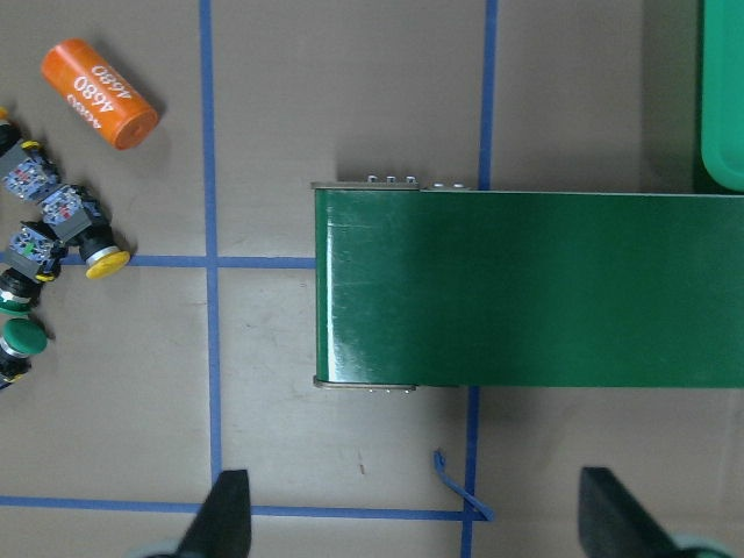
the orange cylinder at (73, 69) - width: 1.7 inches.
